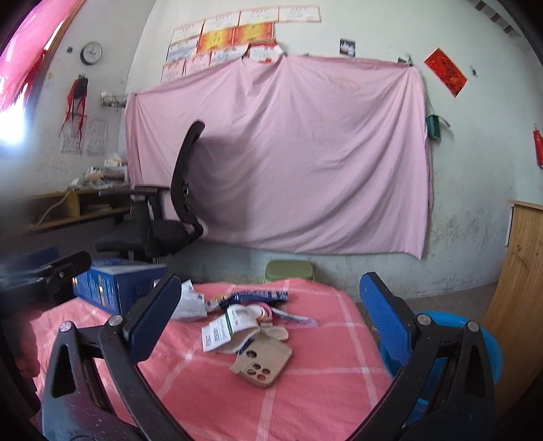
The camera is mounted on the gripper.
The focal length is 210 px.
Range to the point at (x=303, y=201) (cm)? Around 101.7 cm.
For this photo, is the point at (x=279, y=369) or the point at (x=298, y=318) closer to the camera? The point at (x=279, y=369).
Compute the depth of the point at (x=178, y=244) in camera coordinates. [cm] Around 79.0 cm.
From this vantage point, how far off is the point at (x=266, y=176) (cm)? Around 104.1 cm.
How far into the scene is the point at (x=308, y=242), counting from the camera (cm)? Around 104.7 cm.
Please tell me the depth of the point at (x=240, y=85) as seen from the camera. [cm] Around 99.4 cm.
